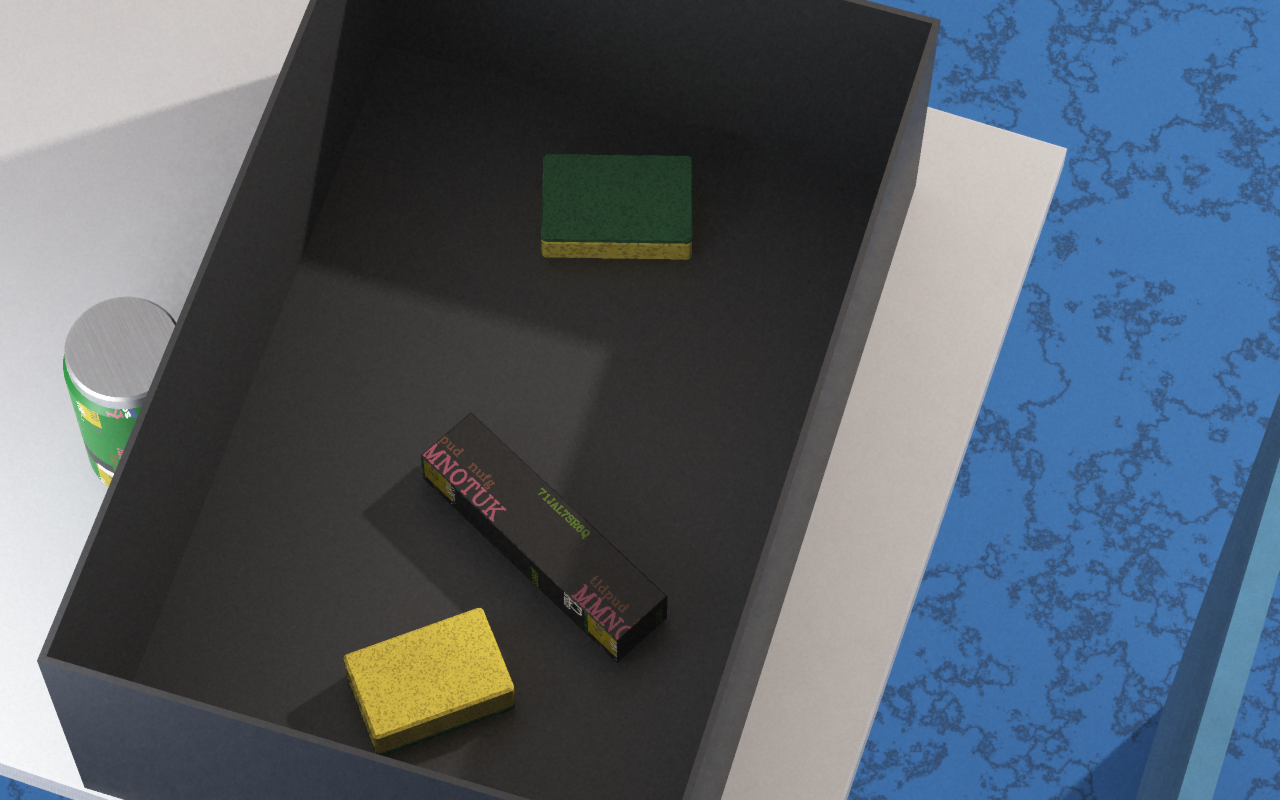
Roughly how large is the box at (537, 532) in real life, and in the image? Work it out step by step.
True span ≈ 19.5 cm
Endpoints: (439, 439), (647, 635)
Span in the image = √((647 − 439)² + (635 − 439)²) = 286 px
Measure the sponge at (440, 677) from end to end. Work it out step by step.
True span ≈ 9.9 cm
Endpoints: (358, 707), (501, 656)
Span in the image = √((501 − 358)² + (707 − 656)²) = 152 px
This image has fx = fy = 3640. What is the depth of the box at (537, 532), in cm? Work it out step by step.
Depth = focal length × true span ÷ span in the image = 3640 × 19.5 ÷ 286 = 248.2 cm
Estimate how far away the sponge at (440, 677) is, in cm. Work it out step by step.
Depth = focal length × true span ÷ span in the image = 3640 × 9.9 ÷ 152 = 237.1 cm
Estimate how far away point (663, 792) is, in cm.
237.9
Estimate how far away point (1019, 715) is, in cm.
341.5
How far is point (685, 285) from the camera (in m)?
2.546
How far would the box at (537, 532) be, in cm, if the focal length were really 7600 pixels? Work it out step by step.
Depth = focal length × true span ÷ span in the image = 7600 × 19.5 ÷ 286 = 518.2 cm
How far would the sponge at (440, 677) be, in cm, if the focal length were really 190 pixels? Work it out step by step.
Depth = focal length × true span ÷ span in the image = 190 × 9.9 ÷ 152 = 12.4 cm
